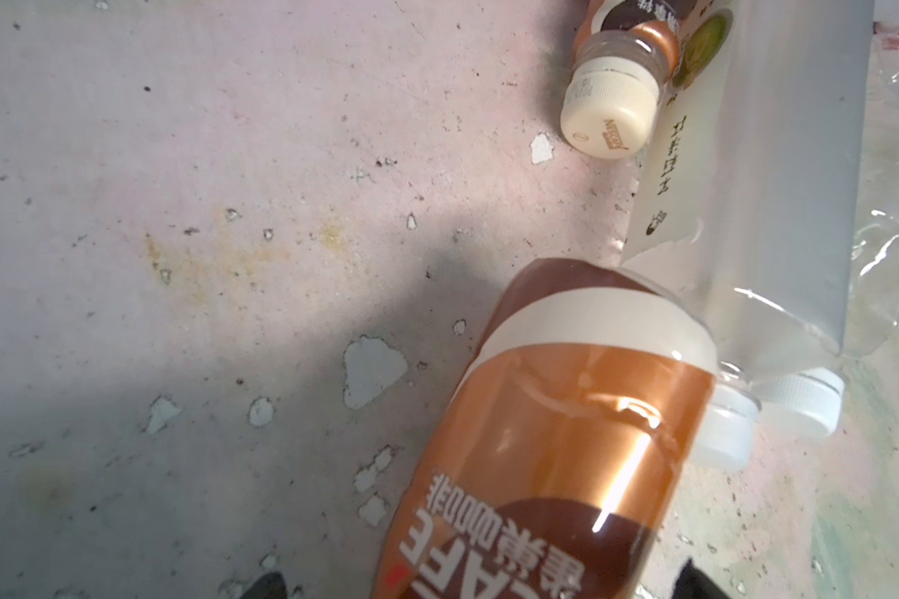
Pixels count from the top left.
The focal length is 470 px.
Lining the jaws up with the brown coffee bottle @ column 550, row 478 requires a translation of 0.01 metres right and 0.02 metres up.
